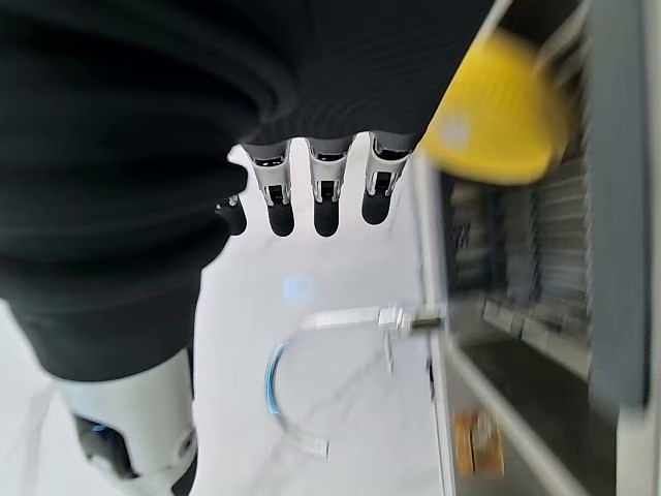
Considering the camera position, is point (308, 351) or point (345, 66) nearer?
point (345, 66)

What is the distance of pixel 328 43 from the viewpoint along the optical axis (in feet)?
0.20

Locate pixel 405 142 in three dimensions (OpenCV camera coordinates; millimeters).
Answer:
(33, -44, 118)

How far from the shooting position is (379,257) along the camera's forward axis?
643 mm

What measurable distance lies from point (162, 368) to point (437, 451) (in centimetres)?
78.4

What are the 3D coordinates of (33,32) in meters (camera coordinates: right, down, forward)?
(-0.033, -0.027, 0.037)

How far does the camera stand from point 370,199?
174 mm

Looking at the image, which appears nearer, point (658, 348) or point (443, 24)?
point (443, 24)

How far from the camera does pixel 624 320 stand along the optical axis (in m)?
0.17

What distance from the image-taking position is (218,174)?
0.201 feet

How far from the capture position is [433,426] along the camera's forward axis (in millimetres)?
681

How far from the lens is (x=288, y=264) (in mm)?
674

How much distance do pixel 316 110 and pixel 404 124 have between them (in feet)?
0.10

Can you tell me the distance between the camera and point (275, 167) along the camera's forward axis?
0.483ft

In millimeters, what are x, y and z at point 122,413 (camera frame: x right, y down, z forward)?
(-36, 28, 62)

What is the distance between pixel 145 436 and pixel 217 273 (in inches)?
25.84

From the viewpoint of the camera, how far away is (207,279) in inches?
27.73

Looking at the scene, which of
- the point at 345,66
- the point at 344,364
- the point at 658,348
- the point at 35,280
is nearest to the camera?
the point at 35,280

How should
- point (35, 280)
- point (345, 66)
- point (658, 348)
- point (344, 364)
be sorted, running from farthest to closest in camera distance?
point (344, 364), point (658, 348), point (345, 66), point (35, 280)

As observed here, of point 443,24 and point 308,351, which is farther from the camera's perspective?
point 308,351

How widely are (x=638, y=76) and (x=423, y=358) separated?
59.0cm

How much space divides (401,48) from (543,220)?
1.341 feet

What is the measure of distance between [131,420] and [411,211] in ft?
2.00
